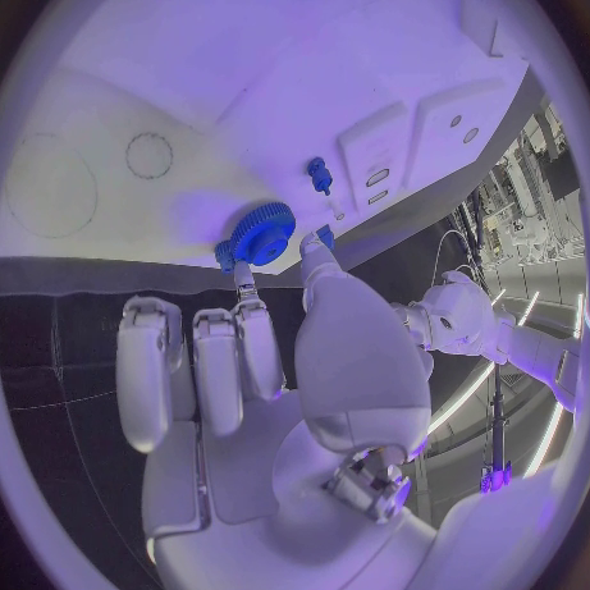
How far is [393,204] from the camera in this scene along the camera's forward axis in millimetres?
216

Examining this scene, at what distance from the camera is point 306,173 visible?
115 mm

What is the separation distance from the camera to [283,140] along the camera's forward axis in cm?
8.2

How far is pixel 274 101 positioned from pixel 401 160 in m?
0.126

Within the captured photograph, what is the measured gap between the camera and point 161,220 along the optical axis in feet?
0.297

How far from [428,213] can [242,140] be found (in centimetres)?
44.0

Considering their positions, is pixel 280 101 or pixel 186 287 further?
pixel 186 287

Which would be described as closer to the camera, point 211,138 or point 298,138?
point 211,138

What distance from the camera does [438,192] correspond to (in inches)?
9.02

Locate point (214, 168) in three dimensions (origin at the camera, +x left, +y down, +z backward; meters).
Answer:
(0.045, -0.057, -0.080)

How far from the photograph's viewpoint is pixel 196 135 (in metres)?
0.058

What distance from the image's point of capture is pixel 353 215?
21.3 cm

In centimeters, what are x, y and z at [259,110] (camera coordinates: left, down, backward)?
(1.6, -6.8, -6.1)

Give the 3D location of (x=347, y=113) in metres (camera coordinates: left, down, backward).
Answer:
(-0.031, -0.084, -0.076)

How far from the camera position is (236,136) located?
69mm

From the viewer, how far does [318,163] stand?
105mm

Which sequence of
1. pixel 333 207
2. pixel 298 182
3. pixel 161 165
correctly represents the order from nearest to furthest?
pixel 161 165 → pixel 298 182 → pixel 333 207

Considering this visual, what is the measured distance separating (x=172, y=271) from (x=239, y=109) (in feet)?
0.490

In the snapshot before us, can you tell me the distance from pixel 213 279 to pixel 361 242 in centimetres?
29.7

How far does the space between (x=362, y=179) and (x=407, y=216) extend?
25.0 centimetres

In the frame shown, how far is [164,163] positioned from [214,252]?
0.337ft

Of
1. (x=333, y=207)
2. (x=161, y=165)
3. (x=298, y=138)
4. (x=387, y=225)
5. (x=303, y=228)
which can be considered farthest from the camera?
(x=387, y=225)

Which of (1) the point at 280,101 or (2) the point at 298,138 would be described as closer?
(1) the point at 280,101
